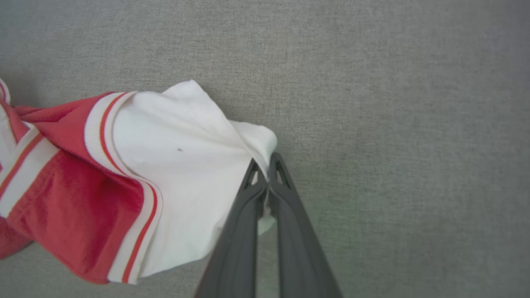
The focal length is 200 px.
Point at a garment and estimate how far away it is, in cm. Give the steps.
Position in the image: (124, 162)
Opposite edges: (128, 92), (147, 275)
Apparent size = √((147 − 128)² + (275 − 92)²) = 184 px
Physical size ≈ 10.9 cm
Distance = focal length × physical size ÷ apparent size = 200 × 10.9 ÷ 184 = 11.8 cm
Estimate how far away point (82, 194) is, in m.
0.115
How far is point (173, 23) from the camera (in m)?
0.172
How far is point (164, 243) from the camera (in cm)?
11.7
